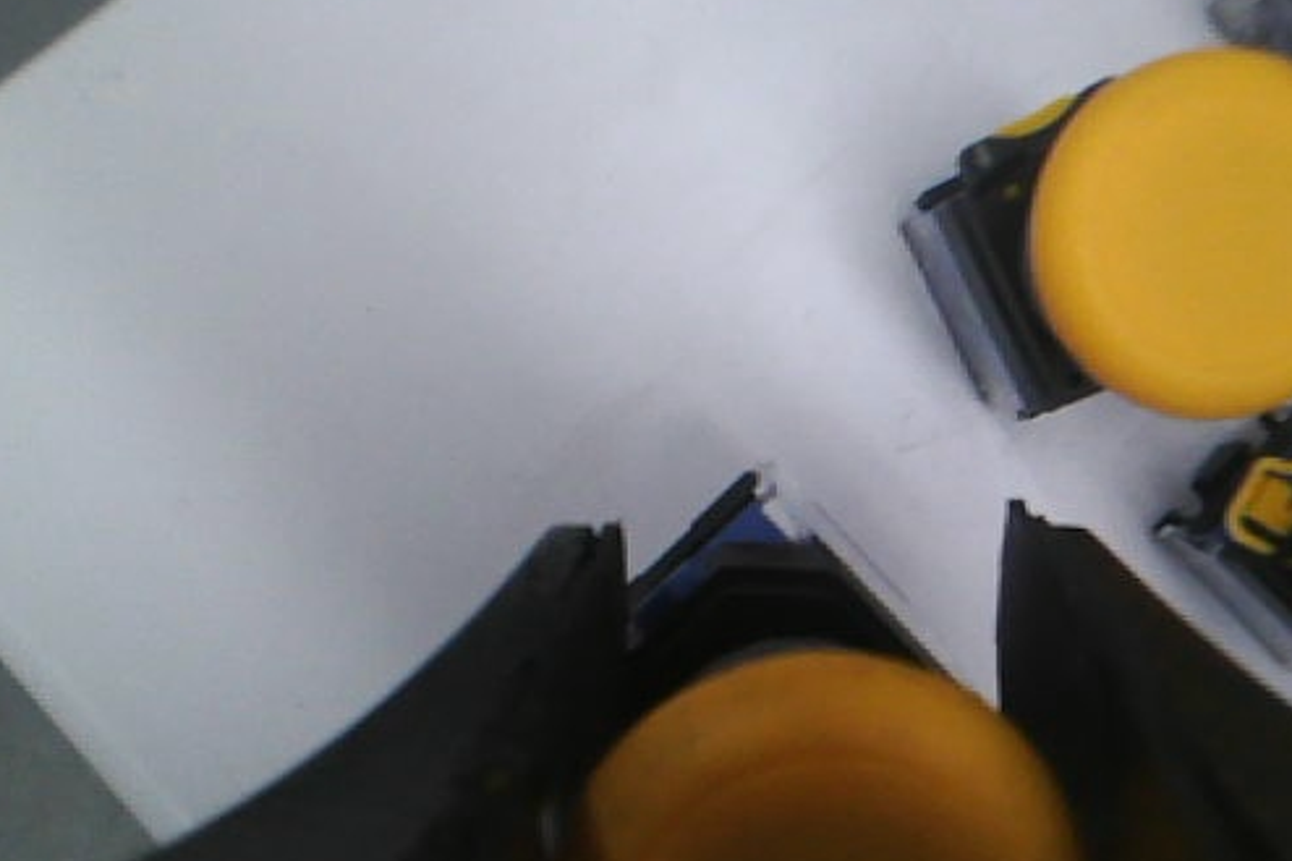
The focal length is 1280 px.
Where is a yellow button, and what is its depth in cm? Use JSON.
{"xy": [1214, 218], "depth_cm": 13.1}
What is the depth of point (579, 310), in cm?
19.9
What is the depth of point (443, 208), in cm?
19.7
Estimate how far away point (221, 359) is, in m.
0.192
